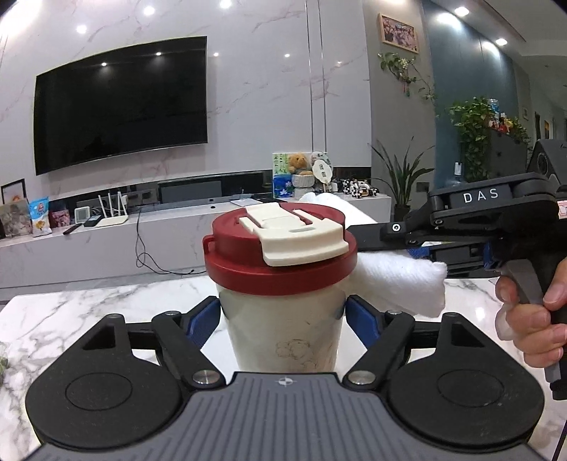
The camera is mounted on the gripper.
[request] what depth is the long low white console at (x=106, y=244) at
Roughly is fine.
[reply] Approximately 130 centimeters.
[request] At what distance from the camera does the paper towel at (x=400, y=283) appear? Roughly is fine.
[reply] Approximately 17 centimeters.
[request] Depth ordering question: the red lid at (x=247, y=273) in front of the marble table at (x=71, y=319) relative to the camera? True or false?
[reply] True.
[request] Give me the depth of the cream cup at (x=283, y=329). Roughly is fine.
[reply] Approximately 12 centimeters.
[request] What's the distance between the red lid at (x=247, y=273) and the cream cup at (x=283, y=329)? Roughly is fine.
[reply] Approximately 3 centimeters.
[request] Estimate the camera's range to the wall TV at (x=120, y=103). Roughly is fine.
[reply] Approximately 126 centimeters.
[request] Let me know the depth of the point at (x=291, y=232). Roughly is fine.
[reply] Approximately 11 centimeters.
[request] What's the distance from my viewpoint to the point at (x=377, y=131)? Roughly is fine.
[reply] Approximately 190 centimeters.
